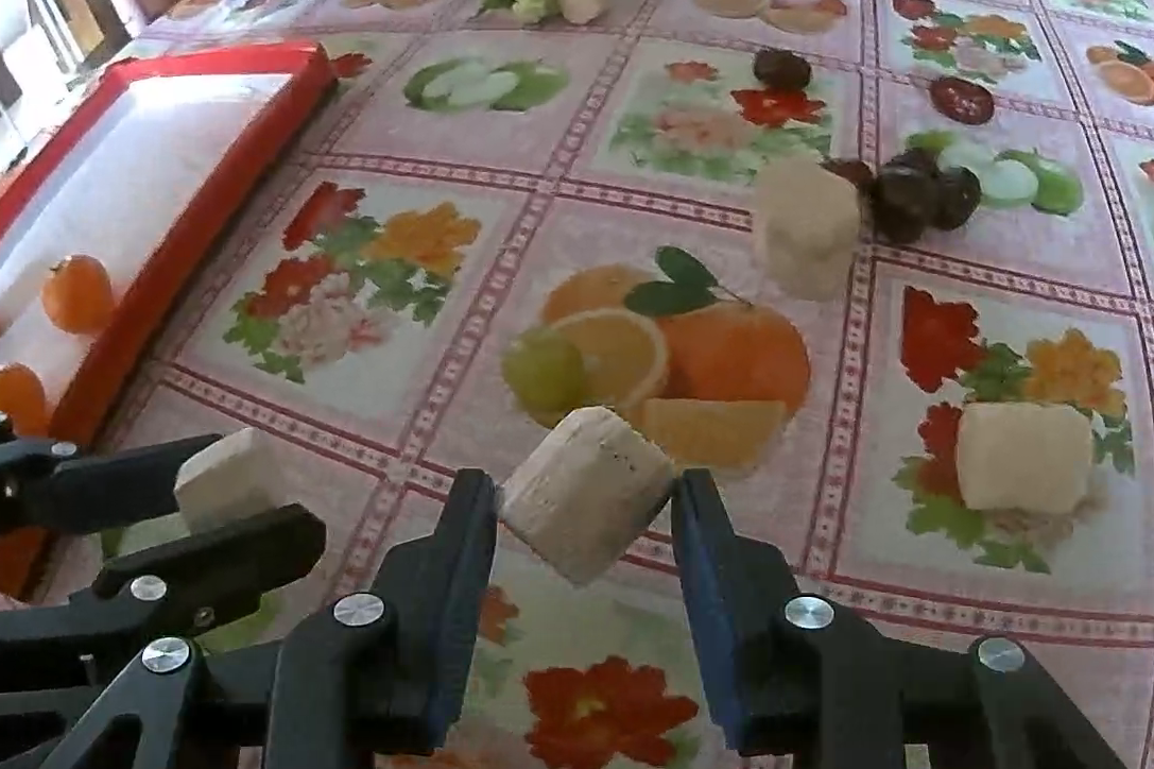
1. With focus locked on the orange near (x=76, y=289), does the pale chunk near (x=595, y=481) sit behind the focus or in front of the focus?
in front of the focus
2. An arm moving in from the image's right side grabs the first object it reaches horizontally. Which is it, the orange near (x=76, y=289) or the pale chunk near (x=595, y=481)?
the pale chunk
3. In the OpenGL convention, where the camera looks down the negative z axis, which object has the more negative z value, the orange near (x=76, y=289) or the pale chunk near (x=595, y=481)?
the orange
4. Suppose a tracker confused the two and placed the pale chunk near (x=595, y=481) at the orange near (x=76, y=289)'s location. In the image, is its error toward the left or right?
left
